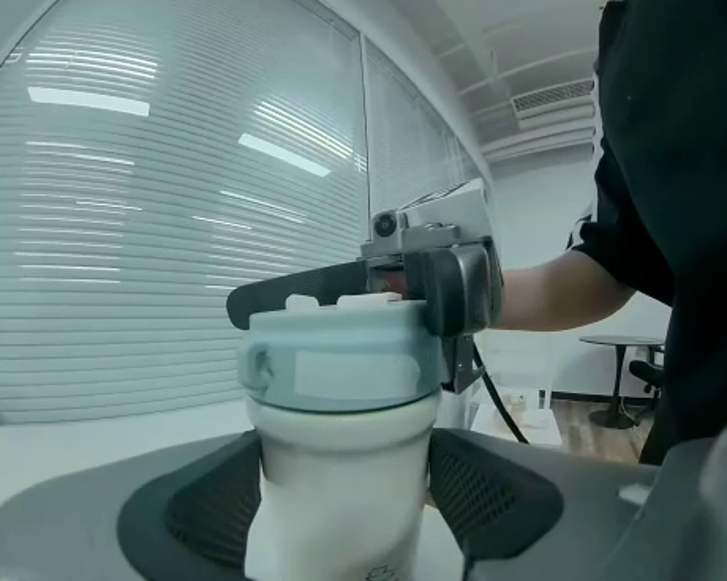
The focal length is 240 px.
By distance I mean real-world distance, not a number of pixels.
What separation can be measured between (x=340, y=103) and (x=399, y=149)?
1.199 ft

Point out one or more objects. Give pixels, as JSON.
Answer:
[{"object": "white travel cup", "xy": [346, 457]}, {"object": "window blinds", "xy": [147, 204]}]

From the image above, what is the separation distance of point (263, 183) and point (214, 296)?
0.994 feet

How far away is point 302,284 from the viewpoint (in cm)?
17.4

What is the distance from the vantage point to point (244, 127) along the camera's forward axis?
1.675 ft

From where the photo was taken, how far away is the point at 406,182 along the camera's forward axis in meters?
1.074

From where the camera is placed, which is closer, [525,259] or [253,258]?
[253,258]

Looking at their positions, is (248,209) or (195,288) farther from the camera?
(248,209)

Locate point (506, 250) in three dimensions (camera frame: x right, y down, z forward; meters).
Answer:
(1.590, -0.475, 2.495)

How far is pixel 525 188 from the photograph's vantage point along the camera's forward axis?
8.035 feet

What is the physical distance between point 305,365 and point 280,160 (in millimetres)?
673

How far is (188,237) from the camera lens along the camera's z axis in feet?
1.342

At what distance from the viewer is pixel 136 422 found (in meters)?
0.279

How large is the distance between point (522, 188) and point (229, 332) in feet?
10.515

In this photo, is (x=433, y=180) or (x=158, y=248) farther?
(x=433, y=180)

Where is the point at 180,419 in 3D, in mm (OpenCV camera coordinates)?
(-348, 240, 338)

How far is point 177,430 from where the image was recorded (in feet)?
1.025

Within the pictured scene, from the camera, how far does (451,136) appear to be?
67.06 inches
